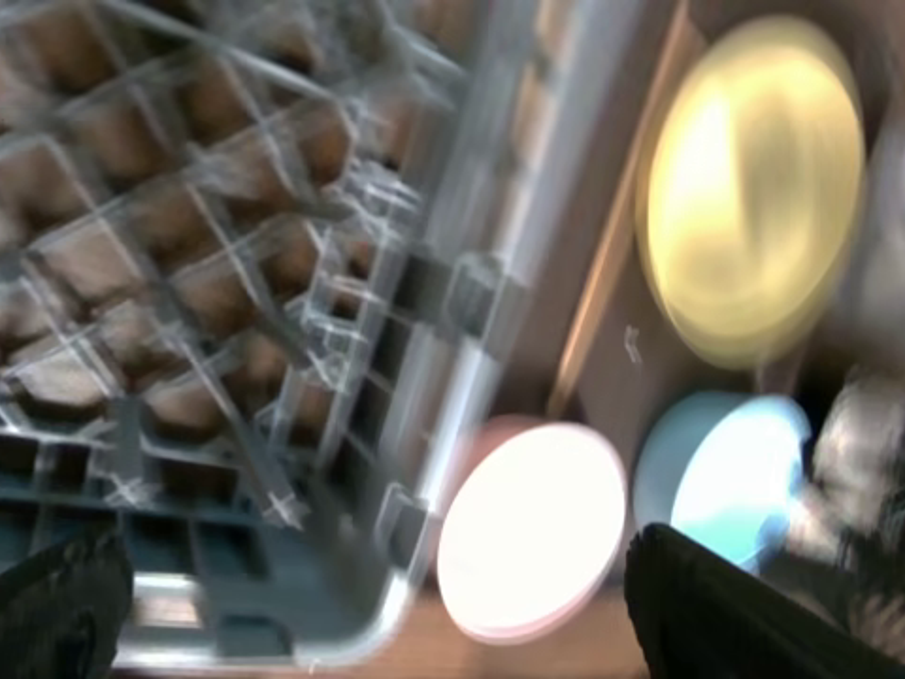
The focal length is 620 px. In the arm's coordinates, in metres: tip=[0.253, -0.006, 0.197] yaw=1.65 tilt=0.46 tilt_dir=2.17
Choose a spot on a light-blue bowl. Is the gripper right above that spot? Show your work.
Light-blue bowl: pixel (717, 483)
Where the gripper would land: (192, 317)
Gap right in the picture ≈ 0.329 m
Gap up in the picture ≈ -0.130 m
Picture right, in the arm's axes = (cos(yaw), sin(yaw)) = (cos(1.65), sin(1.65)) = (-0.079, 0.997)
Picture up, in the arm's axes = (-sin(yaw), cos(yaw)) = (-0.997, -0.079)
Move = gap right · picture right + gap up · picture up = 0.329 · (-0.079, 0.997) + (-0.130) · (-0.997, -0.079) = (0.104, 0.338) m
New position = tip + move = (0.253, -0.006) + (0.104, 0.338) = (0.357, 0.332) m
Length of the move = √(0.104² + 0.338²) = 0.354 m
Lined up (within 0.02 m)? 0.354 ≥ 0.02, so no
